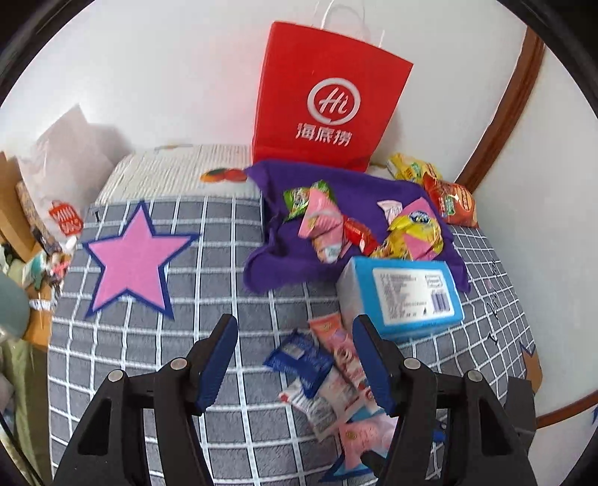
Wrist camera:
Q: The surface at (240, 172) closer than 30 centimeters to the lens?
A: Nope
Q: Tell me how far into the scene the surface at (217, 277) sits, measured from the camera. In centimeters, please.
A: Approx. 25.8 centimeters
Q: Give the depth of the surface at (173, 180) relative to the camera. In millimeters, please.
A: Approx. 338 millimeters
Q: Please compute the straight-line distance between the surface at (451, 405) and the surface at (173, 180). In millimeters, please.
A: Approx. 430 millimeters
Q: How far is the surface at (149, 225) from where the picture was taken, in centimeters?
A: Approx. 27.4 centimeters
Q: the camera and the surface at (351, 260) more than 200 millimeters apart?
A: Yep
